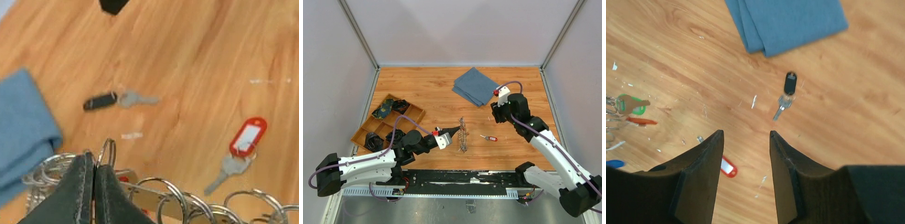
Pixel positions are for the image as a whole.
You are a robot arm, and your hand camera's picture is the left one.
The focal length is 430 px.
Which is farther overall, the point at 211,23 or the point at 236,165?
the point at 211,23

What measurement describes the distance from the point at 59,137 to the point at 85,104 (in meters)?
0.063

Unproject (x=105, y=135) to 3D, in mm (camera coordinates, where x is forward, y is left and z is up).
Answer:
(497, 52, -27)

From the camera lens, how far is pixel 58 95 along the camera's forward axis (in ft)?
1.903

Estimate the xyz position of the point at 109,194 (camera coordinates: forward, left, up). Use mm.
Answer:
(106, 10, -20)

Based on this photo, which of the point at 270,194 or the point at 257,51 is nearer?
the point at 270,194

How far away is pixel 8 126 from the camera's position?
1.790ft

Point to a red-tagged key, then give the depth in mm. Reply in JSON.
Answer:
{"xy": [246, 139], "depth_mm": 420}

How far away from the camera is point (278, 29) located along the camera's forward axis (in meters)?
0.508

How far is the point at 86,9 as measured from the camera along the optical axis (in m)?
0.707

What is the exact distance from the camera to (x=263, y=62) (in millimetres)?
482

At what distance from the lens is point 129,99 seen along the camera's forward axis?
520mm

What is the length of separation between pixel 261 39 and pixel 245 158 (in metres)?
0.165

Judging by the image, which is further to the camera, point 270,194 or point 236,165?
point 236,165

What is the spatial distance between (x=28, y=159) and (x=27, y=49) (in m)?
0.267

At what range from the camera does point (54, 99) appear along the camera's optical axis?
57.6 cm

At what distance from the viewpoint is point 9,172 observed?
0.488m

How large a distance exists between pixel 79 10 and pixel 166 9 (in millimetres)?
169

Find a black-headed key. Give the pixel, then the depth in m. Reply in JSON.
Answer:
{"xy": [102, 102], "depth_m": 0.533}
